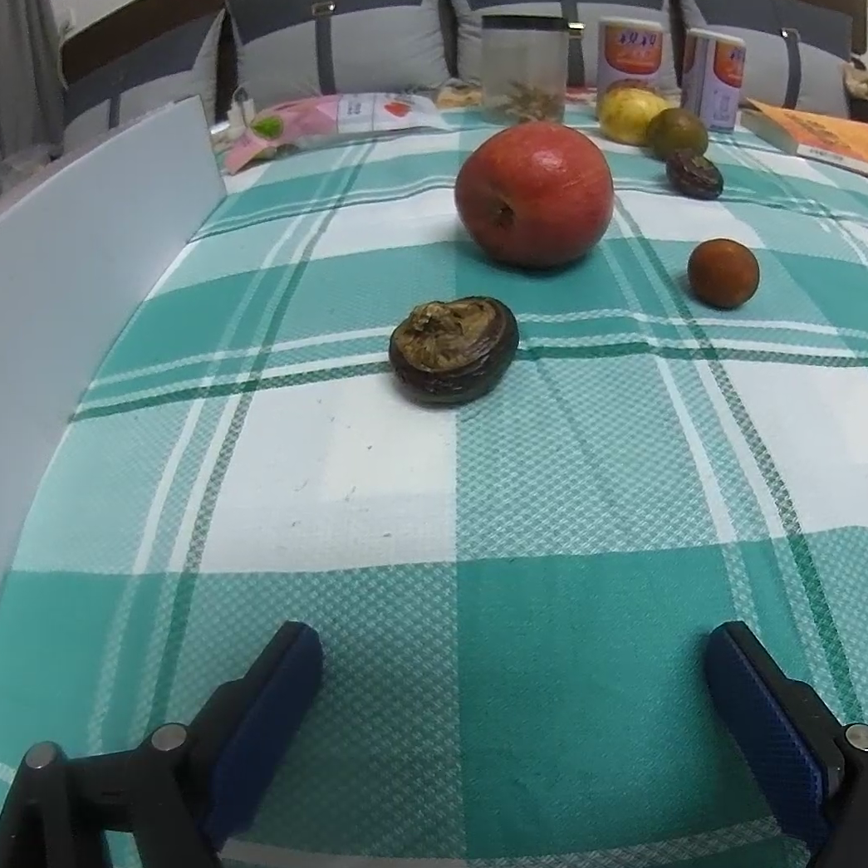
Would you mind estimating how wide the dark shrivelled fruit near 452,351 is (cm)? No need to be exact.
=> About 4 cm across.
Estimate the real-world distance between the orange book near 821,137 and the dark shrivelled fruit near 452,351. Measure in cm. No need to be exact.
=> Looks like 56 cm.
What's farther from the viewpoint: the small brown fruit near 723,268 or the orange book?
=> The orange book is further away.
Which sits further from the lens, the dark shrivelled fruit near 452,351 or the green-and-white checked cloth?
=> The dark shrivelled fruit sits farther back.
